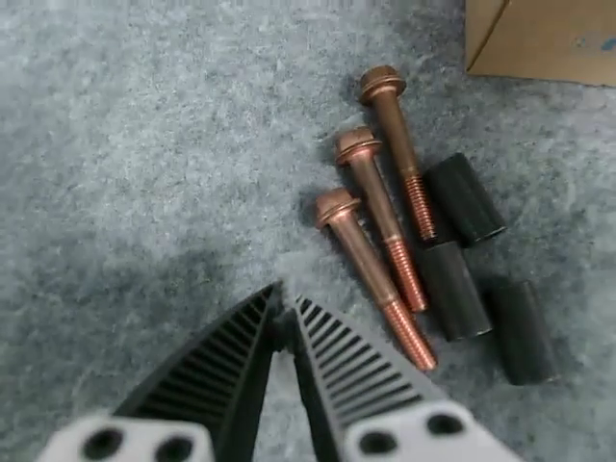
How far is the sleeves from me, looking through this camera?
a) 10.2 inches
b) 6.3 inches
b) 6.3 inches
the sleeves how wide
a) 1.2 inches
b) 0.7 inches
b) 0.7 inches
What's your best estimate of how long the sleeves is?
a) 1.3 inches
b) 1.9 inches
a) 1.3 inches
